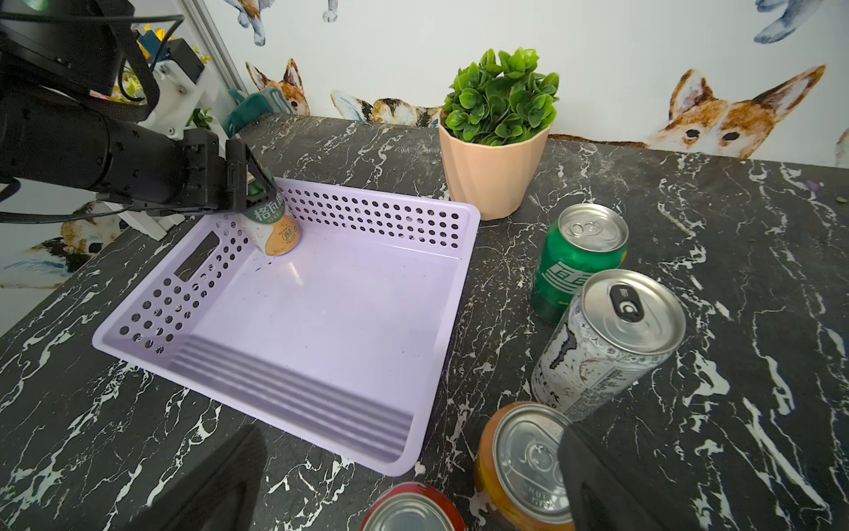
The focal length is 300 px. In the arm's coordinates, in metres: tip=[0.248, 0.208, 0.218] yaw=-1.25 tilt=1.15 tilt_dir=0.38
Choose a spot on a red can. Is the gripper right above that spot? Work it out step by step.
Red can: pixel (409, 509)
Going straight down, the gripper lands at: (443, 495)
Error right in the picture: about -0.014 m
Error up in the picture: about -0.014 m
Picture right, in the arm's axes = (cos(yaw), sin(yaw)) = (cos(-1.25), sin(-1.25)) = (0.315, -0.949)
Picture up, in the arm's axes = (-sin(yaw), cos(yaw)) = (0.949, 0.315)
Move = error right * picture right + error up * picture up = -0.014 * (0.315, -0.949) + (-0.014) * (0.949, 0.315) = (-0.018, 0.009) m
New position = tip + move = (0.248, 0.208) + (-0.018, 0.009) = (0.230, 0.217) m
Length of the move = sqrt((-0.018)^2 + 0.009^2) = 0.02012 m
Lined up (within 0.02 m)? 0.02012 >= 0.02, so no
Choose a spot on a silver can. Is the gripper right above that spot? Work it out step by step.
Silver can: pixel (606, 345)
Going straight down, the gripper lands at: (443, 495)
Error right in the picture: about 0.103 m
Error up in the picture: about 0.056 m
Picture right, in the arm's axes = (cos(yaw), sin(yaw)) = (cos(-1.25), sin(-1.25)) = (0.315, -0.949)
Picture up, in the arm's axes = (-sin(yaw), cos(yaw)) = (0.949, 0.315)
Move = error right * picture right + error up * picture up = 0.103 * (0.315, -0.949) + 0.056 * (0.949, 0.315) = (0.086, -0.080) m
New position = tip + move = (0.248, 0.208) + (0.086, -0.080) = (0.334, 0.128) m
Length of the move = sqrt(0.086^2 + (-0.080)^2) = 0.117 m
Lined up (within 0.02 m)? 0.117 >= 0.02, so no
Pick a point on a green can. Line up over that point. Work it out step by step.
Green can: pixel (579, 257)
Going straight down, the gripper lands at: (443, 495)
Error right in the picture: about 0.126 m
Error up in the picture: about 0.144 m
Picture right, in the arm's axes = (cos(yaw), sin(yaw)) = (cos(-1.25), sin(-1.25)) = (0.315, -0.949)
Picture up, in the arm's axes = (-sin(yaw), cos(yaw)) = (0.949, 0.315)
Move = error right * picture right + error up * picture up = 0.126 * (0.315, -0.949) + 0.144 * (0.949, 0.315) = (0.176, -0.074) m
New position = tip + move = (0.248, 0.208) + (0.176, -0.074) = (0.424, 0.134) m
Length of the move = sqrt(0.176^2 + (-0.074)^2) = 0.191 m
Lined up before moving (within 0.02 m)? 0.191 >= 0.02, so no
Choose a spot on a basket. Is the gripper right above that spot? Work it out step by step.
Basket: pixel (330, 312)
Going straight down, the gripper lands at: (443, 495)
Error right in the picture: about -0.134 m
Error up in the picture: about 0.175 m
Picture right, in the arm's axes = (cos(yaw), sin(yaw)) = (cos(-1.25), sin(-1.25)) = (0.315, -0.949)
Picture up, in the arm's axes = (-sin(yaw), cos(yaw)) = (0.949, 0.315)
Move = error right * picture right + error up * picture up = -0.134 * (0.315, -0.949) + 0.175 * (0.949, 0.315) = (0.124, 0.182) m
New position = tip + move = (0.248, 0.208) + (0.124, 0.182) = (0.372, 0.390) m
Length of the move = sqrt(0.124^2 + 0.182^2) = 0.220 m
Lined up (within 0.02 m)? 0.220 >= 0.02, so no
